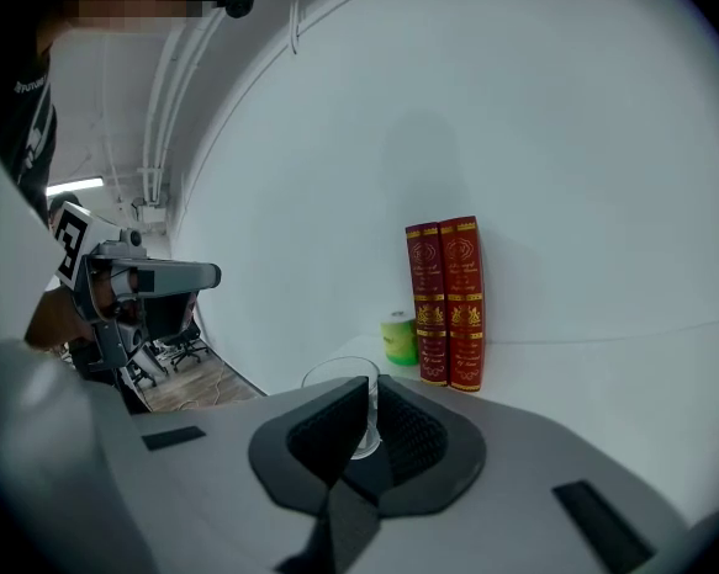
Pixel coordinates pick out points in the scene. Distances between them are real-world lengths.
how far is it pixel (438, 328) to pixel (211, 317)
Roughly 235.4 centimetres.
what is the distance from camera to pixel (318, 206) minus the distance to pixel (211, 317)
Roughly -122.1 centimetres.
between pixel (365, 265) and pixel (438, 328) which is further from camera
Pixel (365, 265).
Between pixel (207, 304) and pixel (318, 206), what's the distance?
Roughly 202.4 centimetres.
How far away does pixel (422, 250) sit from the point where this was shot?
Roughly 25.2 centimetres.
